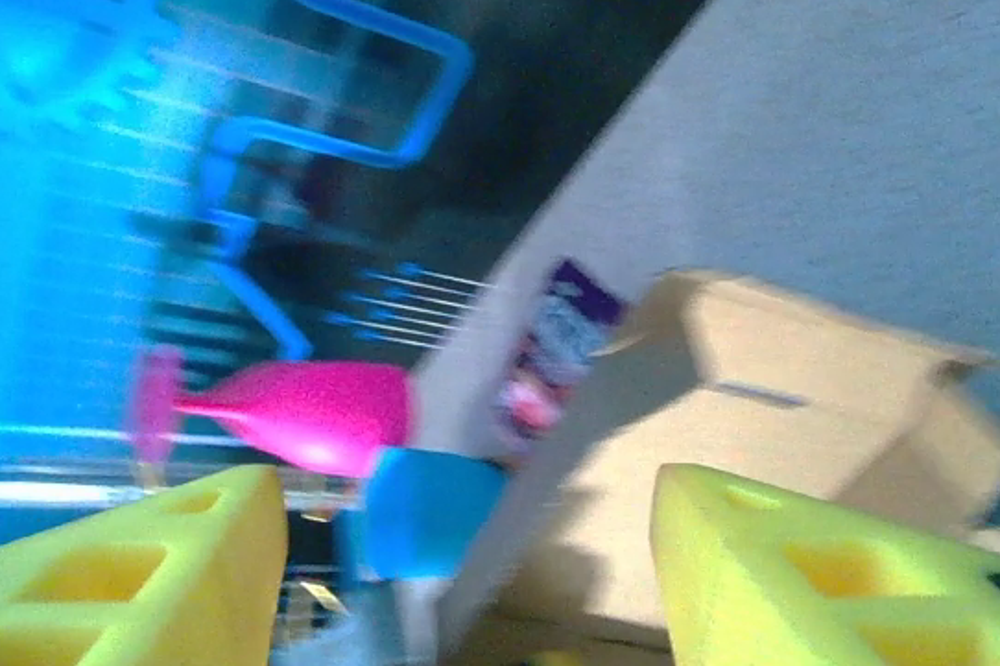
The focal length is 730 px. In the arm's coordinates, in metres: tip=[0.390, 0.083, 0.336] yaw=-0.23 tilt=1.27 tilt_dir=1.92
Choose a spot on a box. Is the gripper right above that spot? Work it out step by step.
Box: pixel (750, 412)
Spot straight below the gripper: right of the picture
Error right in the picture ≈ -0.110 m
Error up in the picture ≈ 0.054 m
Picture right, in the arm's axes = (cos(yaw), sin(yaw)) = (cos(-0.23), sin(-0.23)) = (0.974, -0.228)
Picture up, in the arm's axes = (-sin(yaw), cos(yaw)) = (0.228, 0.974)
Move = error right × picture right + error up × picture up = -0.110 × (0.974, -0.228) + 0.054 × (0.228, 0.974) = (-0.095, 0.078) m
Target = tip + move = (0.390, 0.083) + (-0.095, 0.078) = (0.295, 0.161) m
Distance to move = √((-0.095)² + 0.078²) = 0.123 m
Lined up (within 0.02 m)? 0.123 ≥ 0.02, so no
